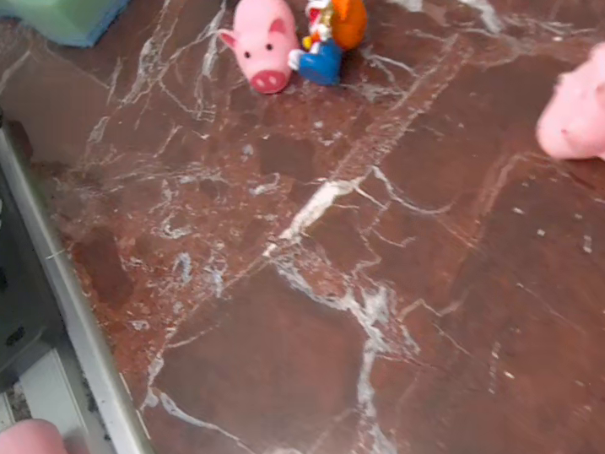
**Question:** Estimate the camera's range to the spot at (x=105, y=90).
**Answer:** 37.5 cm

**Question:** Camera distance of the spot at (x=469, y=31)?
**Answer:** 27.6 cm

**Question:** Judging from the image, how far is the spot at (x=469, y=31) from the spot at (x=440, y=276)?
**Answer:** 12.0 cm

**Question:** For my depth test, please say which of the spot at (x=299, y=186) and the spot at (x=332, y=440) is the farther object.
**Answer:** The spot at (x=299, y=186)

